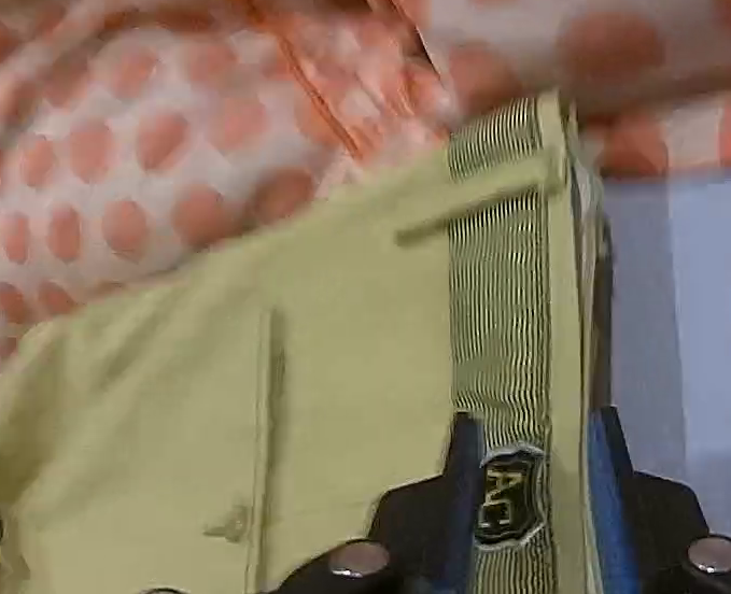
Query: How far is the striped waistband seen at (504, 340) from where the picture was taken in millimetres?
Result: Maybe 150 mm.
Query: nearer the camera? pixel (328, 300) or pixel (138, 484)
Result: Pixel (328, 300) is in front.
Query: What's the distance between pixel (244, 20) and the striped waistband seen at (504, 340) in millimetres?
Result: 235 mm
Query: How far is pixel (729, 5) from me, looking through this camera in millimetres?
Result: Roughly 136 mm from the viewpoint.
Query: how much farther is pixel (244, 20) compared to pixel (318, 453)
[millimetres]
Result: Estimated 131 mm.
